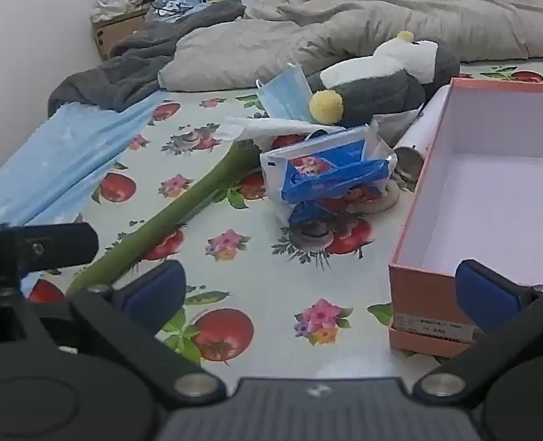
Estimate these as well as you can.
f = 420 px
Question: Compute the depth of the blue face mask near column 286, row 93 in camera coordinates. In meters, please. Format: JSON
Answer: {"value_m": 0.63}

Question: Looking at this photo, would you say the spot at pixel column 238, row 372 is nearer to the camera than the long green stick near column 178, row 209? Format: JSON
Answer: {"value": true}

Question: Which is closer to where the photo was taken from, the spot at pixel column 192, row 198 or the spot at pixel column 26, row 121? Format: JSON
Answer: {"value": "spot at pixel column 192, row 198"}

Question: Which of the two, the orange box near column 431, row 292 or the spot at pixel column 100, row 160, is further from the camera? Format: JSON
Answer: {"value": "spot at pixel column 100, row 160"}

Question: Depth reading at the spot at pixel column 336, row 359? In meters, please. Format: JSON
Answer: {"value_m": 0.38}

